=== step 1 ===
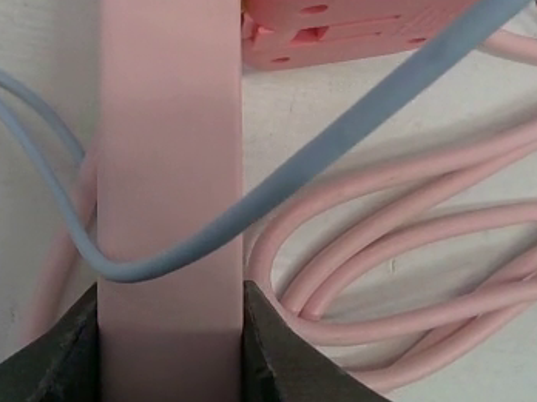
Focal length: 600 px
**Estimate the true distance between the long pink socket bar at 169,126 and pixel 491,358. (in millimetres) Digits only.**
186

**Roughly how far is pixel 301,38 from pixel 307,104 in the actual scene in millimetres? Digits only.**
59

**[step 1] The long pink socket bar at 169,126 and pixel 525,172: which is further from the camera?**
pixel 525,172

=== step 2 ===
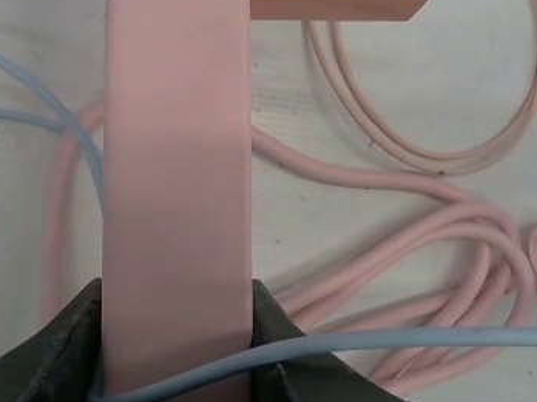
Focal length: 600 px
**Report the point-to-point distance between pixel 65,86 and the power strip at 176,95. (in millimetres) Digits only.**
115

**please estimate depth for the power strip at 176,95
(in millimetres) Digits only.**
106

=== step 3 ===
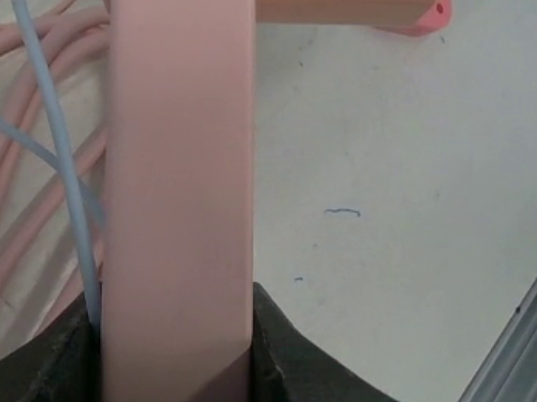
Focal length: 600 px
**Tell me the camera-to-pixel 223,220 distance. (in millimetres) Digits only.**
105

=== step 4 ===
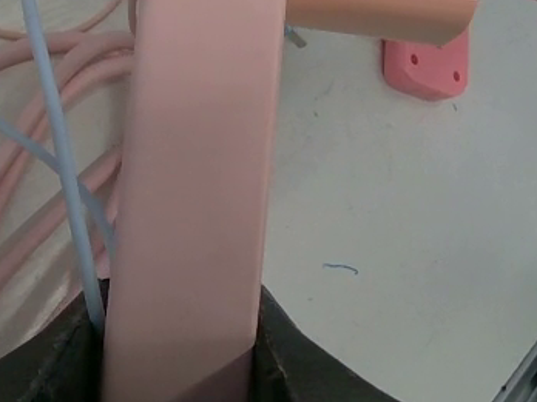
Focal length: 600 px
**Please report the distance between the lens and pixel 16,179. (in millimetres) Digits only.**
210

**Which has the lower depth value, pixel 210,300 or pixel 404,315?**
pixel 210,300

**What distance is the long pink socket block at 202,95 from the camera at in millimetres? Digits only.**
105

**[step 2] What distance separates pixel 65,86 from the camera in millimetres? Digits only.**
205

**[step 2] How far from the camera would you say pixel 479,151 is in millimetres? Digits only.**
289

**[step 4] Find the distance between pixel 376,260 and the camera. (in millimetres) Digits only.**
323

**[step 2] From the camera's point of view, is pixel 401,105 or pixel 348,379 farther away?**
pixel 401,105

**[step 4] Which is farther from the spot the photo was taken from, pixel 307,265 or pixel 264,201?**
pixel 307,265

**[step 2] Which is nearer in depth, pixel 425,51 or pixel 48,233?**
pixel 48,233

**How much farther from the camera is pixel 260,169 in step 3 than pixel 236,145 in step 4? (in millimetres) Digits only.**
181

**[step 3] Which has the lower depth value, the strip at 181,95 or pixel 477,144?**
strip at 181,95

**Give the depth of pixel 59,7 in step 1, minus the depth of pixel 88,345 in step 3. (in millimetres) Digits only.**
46

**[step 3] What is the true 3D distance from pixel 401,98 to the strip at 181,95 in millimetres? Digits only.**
261

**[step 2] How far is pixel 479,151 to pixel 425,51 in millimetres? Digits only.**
54

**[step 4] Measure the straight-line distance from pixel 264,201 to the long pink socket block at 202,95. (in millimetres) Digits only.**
22

